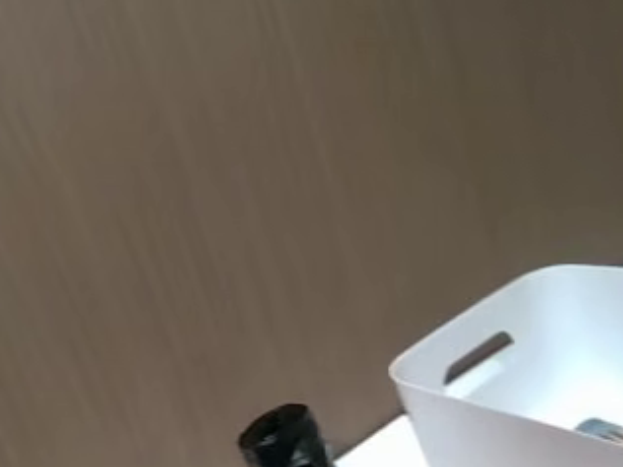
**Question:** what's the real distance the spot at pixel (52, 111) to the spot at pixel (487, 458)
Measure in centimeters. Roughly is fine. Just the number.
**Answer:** 35

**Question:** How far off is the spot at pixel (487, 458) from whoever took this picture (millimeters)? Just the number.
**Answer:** 479

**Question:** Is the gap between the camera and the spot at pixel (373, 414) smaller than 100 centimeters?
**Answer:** Yes.

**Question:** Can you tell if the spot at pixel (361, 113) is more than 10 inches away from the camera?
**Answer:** Yes.

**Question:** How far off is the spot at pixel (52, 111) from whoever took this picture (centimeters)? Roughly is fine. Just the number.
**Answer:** 50

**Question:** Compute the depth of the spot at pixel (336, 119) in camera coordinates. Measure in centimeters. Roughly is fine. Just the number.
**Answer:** 63

